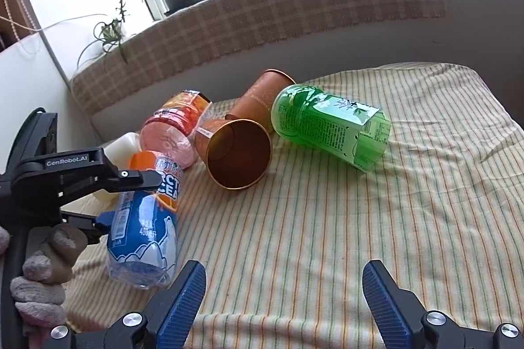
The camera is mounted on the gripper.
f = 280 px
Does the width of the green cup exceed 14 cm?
no
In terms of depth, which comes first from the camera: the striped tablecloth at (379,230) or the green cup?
The striped tablecloth is closer to the camera.
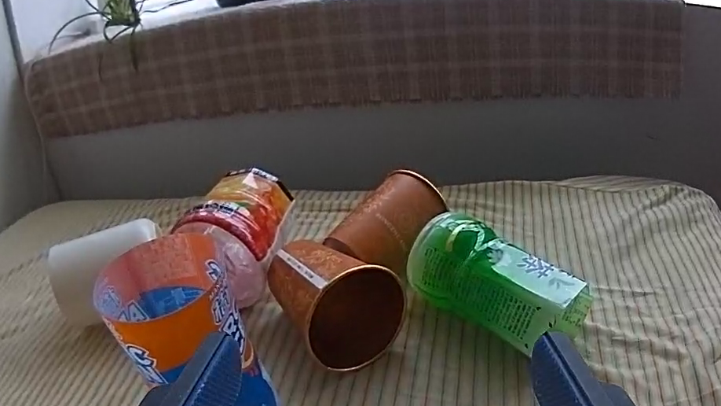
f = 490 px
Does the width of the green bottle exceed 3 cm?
yes
